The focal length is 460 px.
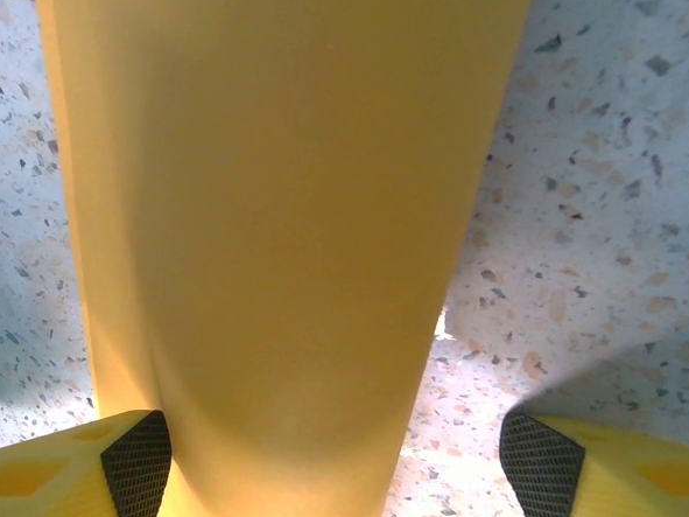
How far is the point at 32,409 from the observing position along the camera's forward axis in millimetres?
143

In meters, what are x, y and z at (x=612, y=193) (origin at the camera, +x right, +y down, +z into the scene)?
(0.040, -0.010, 0.069)

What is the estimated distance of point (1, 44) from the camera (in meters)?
0.091

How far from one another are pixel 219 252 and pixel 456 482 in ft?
0.236

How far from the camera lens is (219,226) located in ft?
0.285

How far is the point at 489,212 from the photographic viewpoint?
7.5cm

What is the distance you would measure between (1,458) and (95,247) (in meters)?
0.049

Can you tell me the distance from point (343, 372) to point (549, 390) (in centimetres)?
3.9

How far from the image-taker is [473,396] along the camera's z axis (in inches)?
3.56

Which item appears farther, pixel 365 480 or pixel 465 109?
pixel 365 480

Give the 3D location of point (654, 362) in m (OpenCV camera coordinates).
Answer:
(0.052, 0.017, 0.077)

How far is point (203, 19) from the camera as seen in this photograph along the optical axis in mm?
72

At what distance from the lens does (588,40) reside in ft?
0.203

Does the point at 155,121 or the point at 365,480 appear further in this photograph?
the point at 365,480

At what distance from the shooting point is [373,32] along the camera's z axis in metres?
0.066

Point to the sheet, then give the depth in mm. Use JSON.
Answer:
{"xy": [275, 211], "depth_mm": 82}

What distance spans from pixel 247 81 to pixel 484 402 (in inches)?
2.90

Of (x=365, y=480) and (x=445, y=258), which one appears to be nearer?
(x=445, y=258)
